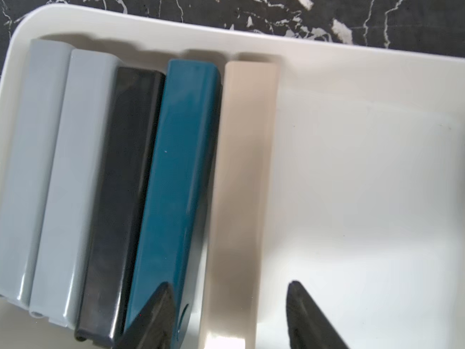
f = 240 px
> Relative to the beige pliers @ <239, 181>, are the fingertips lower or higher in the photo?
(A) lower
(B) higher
(A)
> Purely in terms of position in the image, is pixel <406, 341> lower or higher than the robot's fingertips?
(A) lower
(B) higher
(A)
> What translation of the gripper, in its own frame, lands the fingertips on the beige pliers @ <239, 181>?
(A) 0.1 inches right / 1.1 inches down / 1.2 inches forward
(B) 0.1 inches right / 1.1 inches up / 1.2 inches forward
(B)
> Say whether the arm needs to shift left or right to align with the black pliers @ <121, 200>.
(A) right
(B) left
(B)
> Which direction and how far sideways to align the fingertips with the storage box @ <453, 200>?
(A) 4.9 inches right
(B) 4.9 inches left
(A)
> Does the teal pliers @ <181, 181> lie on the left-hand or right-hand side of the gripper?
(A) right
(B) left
(B)
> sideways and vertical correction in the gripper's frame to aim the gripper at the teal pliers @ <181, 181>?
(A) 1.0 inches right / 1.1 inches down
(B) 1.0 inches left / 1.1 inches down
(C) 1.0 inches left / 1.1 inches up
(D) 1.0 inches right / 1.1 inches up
(C)
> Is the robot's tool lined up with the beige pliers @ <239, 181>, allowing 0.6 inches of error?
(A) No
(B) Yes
(A)
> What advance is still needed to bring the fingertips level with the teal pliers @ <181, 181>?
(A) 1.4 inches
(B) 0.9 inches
(A)
